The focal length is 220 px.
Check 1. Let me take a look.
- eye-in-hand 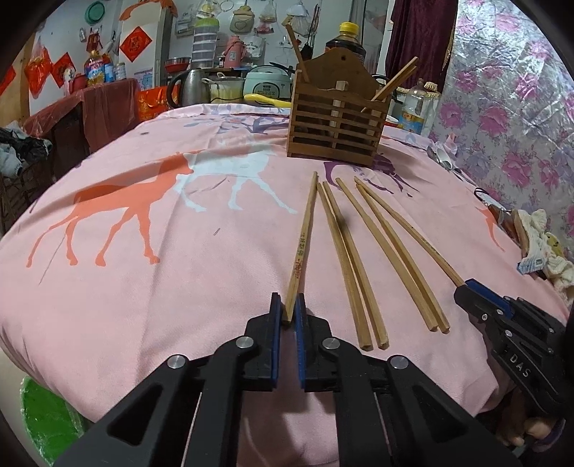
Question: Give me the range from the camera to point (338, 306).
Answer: Looks like 5.3 in.

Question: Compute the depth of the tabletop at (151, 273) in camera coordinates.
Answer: Depth: 5.1 in.

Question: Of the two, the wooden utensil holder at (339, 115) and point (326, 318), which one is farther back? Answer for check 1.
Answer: The wooden utensil holder at (339, 115) is more distant.

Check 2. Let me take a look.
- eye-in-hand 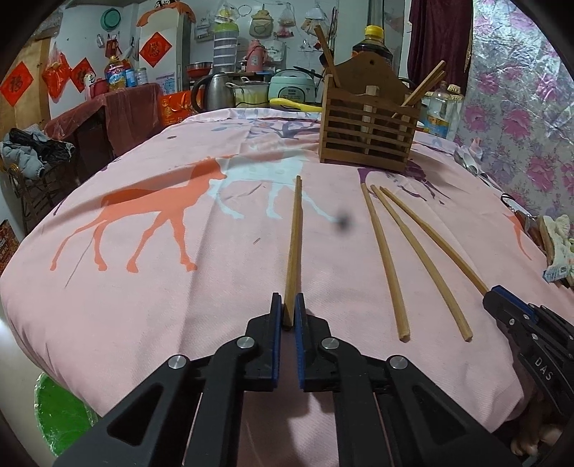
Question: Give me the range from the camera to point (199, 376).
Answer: The camera is 2.4 in from point (199, 376).

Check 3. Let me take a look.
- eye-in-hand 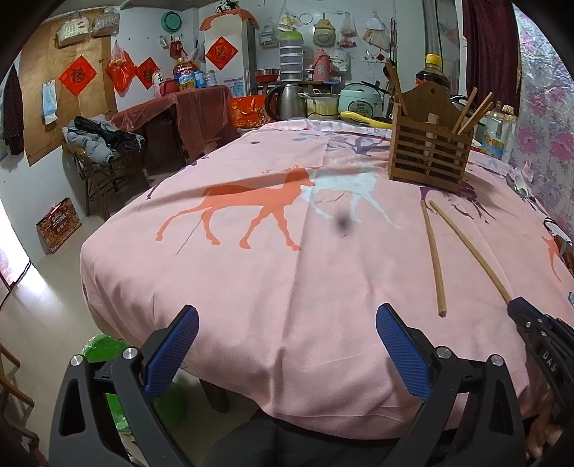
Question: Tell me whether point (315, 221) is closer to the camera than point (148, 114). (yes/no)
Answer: yes

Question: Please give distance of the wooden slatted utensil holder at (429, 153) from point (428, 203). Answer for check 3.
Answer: Approximately 3.9 in.

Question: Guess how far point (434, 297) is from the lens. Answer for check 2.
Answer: Depth: 5.3 in.

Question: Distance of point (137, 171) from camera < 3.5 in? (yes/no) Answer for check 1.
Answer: no

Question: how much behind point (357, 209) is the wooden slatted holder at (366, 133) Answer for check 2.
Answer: The wooden slatted holder at (366, 133) is farther by 2.4 in.

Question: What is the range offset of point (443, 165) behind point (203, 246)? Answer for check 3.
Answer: Around 3.1 in deeper.

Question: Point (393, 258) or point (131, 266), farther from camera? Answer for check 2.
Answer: The farther one is point (393, 258).

